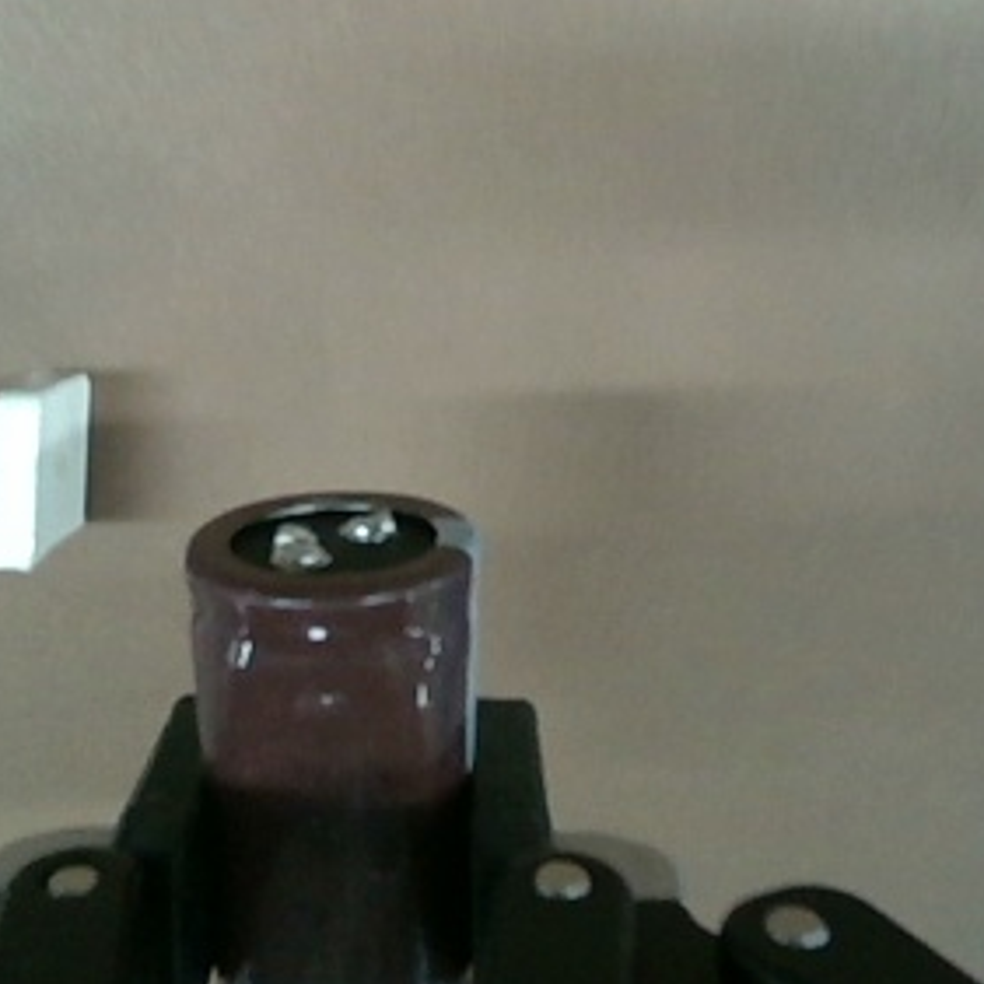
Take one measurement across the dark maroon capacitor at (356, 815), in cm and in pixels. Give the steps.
Actual size ≈ 2.3 cm
Opposite edges: (218, 815), (456, 815)
Size in the image = 456 - 218 = 238 px
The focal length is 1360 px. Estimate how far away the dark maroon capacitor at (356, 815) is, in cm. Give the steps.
Depth = focal length × actual size / size in the image = 1360 × 2.3 / 238 = 13.1 cm
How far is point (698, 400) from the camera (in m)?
0.217
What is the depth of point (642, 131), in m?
0.210
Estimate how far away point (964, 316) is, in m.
0.214
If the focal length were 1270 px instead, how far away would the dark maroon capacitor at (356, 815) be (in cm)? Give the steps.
Depth = focal length × actual size / size in the image = 1270 × 2.3 / 238 = 12.3 cm
